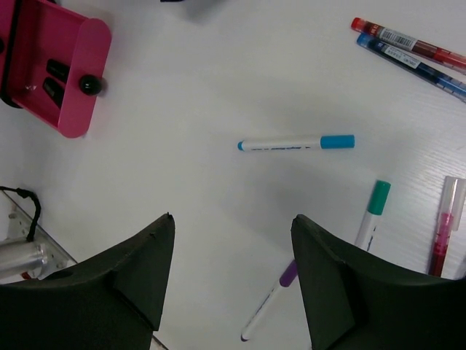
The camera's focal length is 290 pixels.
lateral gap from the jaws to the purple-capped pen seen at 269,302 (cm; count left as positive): -3.8
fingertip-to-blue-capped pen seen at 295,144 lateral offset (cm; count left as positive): -6.2
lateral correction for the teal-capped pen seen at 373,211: right
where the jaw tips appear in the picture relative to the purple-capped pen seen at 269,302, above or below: above
